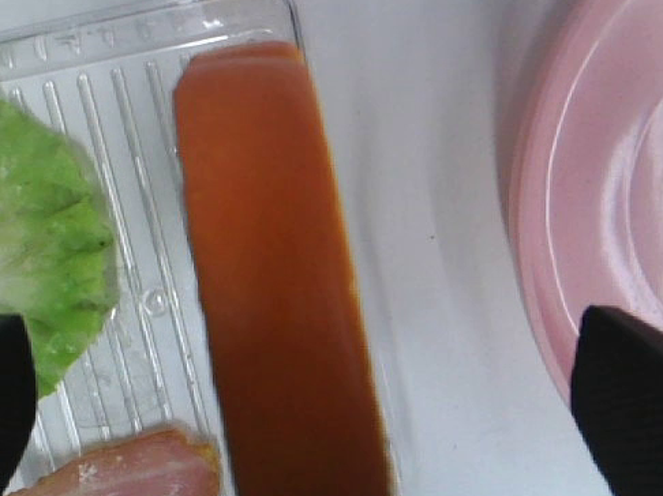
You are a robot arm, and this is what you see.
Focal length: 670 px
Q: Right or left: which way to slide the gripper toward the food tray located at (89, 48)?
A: Left
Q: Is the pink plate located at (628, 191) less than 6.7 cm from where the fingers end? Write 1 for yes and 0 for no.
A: 0
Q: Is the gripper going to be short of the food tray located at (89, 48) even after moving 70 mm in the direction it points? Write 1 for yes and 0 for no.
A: 1
